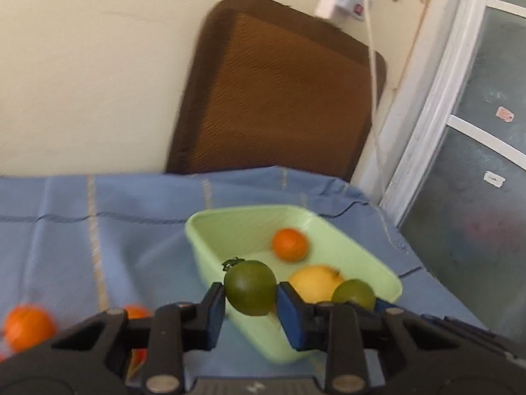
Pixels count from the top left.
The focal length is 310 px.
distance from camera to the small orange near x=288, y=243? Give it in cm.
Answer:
35.8
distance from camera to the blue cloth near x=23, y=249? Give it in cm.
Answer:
24.9
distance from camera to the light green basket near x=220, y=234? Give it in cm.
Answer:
33.0
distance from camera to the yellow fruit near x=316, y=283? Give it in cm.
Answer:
25.7
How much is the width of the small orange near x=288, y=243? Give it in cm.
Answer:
4.5
